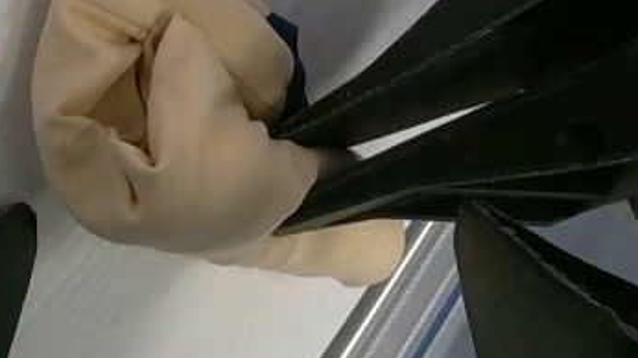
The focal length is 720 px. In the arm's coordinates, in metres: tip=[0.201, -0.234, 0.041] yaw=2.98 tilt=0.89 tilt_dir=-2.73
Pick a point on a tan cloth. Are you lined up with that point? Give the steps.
Tan cloth: pixel (165, 69)
Where the gripper would land, going straight down: (241, 209)
Gap right in the image ≈ -0.007 m
Gap up in the image ≈ 0.028 m
Image right, in the arm's axes = (cos(yaw), sin(yaw)) = (cos(2.98), sin(2.98)) = (-0.987, 0.161)
Image up, in the arm's axes = (-sin(yaw), cos(yaw)) = (-0.161, -0.987)
Move = gap right × image right + gap up × image up = -0.007 × (-0.987, 0.161) + 0.028 × (-0.161, -0.987) = (0.002, -0.029) m
Goal = tip + move = (0.201, -0.234) + (0.002, -0.029) = (0.203, -0.263) m
Distance to move = √(0.002² + (-0.029)²) = 0.029 m
Lined up (within 0.02 m)? 0.029 ≥ 0.02, so no
